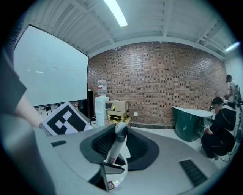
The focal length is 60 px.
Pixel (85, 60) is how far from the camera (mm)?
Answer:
about 900mm
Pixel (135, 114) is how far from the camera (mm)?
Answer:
about 1467mm
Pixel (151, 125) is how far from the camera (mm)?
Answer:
about 1309mm
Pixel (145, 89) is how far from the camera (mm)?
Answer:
about 1364mm
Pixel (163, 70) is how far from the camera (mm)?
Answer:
about 1173mm
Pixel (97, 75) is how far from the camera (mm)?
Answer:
about 1887mm
